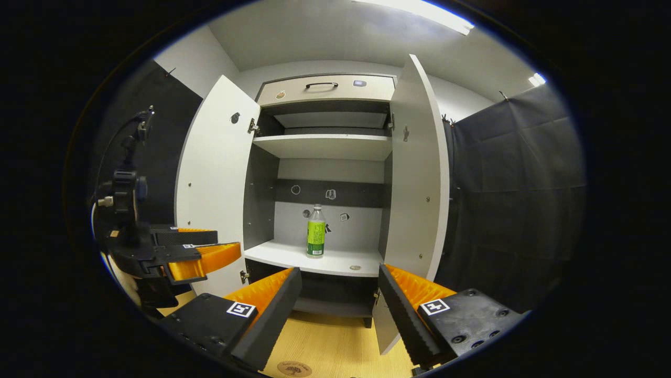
point [437, 197] z distance from camera ... 19 cm
point [354, 79] z distance from camera ... 48 cm
point [262, 94] z distance from camera ... 51 cm
point [391, 139] z distance from camera ... 47 cm
